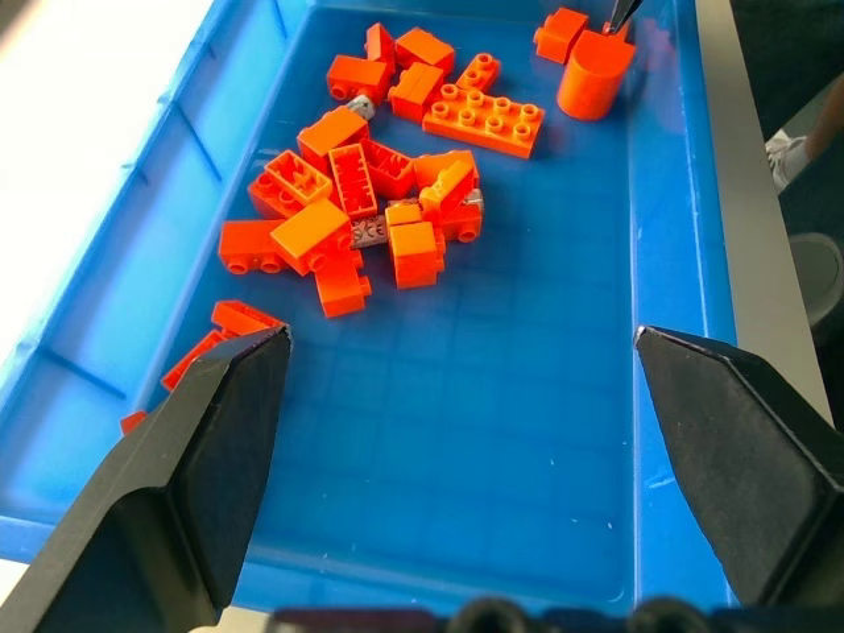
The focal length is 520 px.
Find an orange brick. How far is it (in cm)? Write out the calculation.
Pixel: (499, 124)
Opposite edges: (432, 105), (537, 133)
Size in the image = √((537 - 432)² + (133 - 105)²) = 109 px
Physical size ≈ 5.6 cm
Distance = focal length · physical size / size in the image = 520 · 5.6 / 109 = 26.7 cm
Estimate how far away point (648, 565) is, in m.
0.178
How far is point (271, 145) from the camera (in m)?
0.272
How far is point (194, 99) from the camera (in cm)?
22.0
